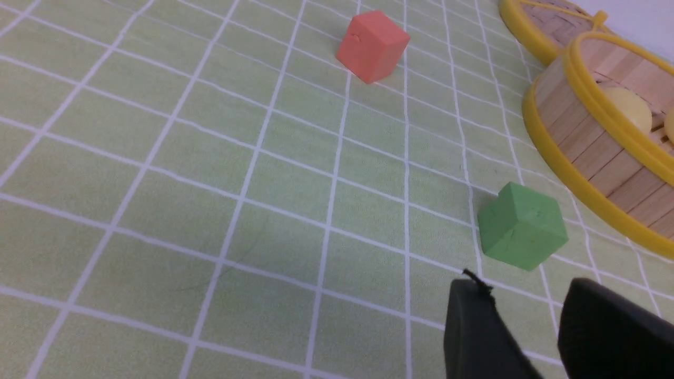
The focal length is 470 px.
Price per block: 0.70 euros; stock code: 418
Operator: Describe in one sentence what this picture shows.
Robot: Two coloured blocks, one red and one green, sit on a greenish surface with a pale grid of lines, beside a round yellow-rimmed container holding some pale objects, with dark gripper fingers at the bottom right.
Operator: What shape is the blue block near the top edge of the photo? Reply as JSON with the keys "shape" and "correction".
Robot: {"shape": "cube", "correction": "The block near the top edge is red, not blue."}
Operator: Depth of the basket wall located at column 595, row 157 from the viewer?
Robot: Roughly 365 mm from the viewpoint.
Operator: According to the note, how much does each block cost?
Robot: Each block costs 0.70 euros.
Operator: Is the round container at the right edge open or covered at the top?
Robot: The container is open at the top.
